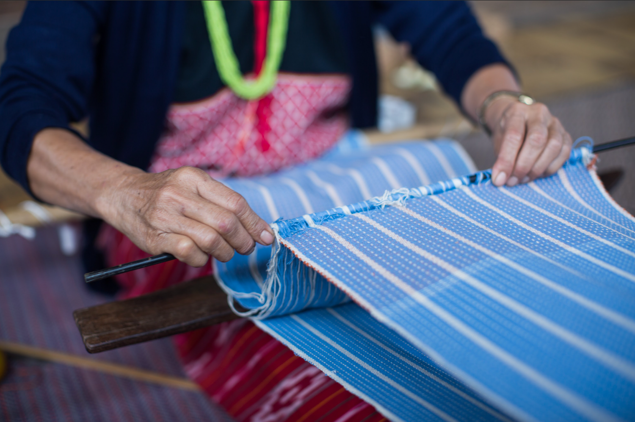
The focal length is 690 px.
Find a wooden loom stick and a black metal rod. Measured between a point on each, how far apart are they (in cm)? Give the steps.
Wooden loom stick: at (153, 315), depth ~ 66.1 cm
Black metal rod: at (127, 267), depth ~ 58.0 cm
Offset in the image plane ~ 5.3 cm
Depth offset = 66.1 - 58.0 = 8.1 cm
Straight-line distance = sqrt(offset in the image plane**2 + depth offset**2) = sqrt(5.3**2 + 8.1**2) = 9.7 cm
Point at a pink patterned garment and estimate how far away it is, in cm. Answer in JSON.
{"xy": [255, 127], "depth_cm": 94.4}
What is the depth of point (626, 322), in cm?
53.4
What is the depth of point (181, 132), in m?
0.897
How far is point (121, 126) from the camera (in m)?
0.894
